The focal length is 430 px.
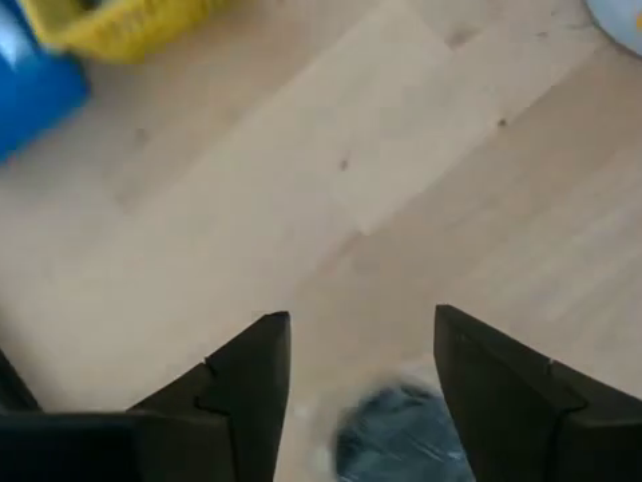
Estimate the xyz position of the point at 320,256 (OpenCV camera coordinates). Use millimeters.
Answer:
(0, 8, 225)

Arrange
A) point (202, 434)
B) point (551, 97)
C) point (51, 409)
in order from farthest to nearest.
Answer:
point (51, 409) → point (551, 97) → point (202, 434)

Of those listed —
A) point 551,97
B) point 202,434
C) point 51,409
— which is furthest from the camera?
point 51,409

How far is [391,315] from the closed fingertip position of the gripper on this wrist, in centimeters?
11.5

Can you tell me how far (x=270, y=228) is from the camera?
0.229 m

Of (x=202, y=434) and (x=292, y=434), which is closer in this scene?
(x=202, y=434)

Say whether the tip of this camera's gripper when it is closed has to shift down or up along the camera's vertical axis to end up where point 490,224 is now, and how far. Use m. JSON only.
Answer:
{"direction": "up", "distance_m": 0.029}

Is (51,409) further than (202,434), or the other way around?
(51,409)

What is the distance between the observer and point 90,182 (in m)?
0.243

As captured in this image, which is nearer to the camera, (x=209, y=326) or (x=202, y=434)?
(x=202, y=434)

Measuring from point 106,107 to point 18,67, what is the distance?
4.5 cm

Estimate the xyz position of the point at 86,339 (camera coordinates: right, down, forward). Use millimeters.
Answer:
(-134, 56, 244)

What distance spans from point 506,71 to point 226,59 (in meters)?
0.146

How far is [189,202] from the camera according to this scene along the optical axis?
0.235 m

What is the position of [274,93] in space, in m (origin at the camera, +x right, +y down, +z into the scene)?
(-0.024, -0.078, 0.230)

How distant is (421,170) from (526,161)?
0.050 m

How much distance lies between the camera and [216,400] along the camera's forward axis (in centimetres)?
6.2

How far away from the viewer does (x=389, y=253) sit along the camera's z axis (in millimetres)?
220

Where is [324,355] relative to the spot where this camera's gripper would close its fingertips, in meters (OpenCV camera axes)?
(-0.008, 0.039, 0.116)

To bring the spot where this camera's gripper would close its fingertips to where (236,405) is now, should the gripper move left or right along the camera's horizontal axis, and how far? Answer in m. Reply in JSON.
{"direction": "left", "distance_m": 0.022}

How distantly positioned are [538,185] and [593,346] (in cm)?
8.2

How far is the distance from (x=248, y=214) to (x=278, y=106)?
5.9cm

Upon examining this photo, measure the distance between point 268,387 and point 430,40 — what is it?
205 millimetres

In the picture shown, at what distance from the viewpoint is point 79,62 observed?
9.61 inches

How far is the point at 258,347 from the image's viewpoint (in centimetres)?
8.1

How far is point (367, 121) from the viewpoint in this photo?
0.222 meters

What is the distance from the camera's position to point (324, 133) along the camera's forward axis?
0.738 feet
